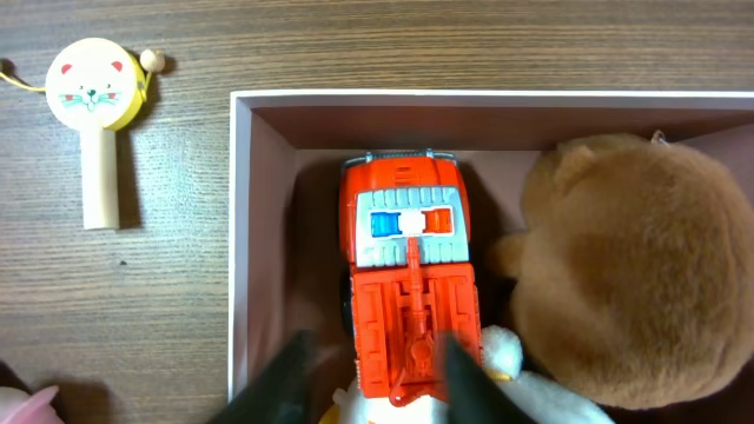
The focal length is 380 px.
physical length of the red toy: 8.8 cm
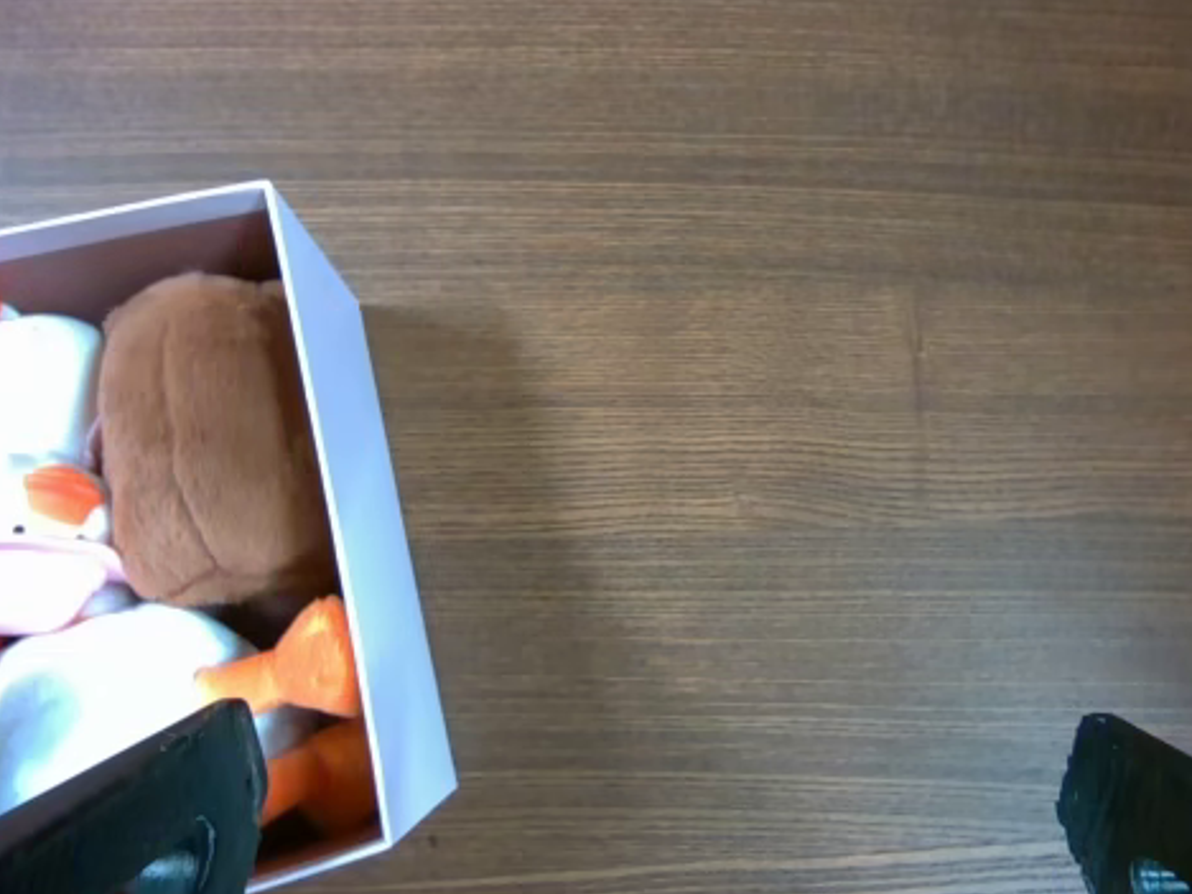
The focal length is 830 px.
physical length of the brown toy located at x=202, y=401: 9.7 cm
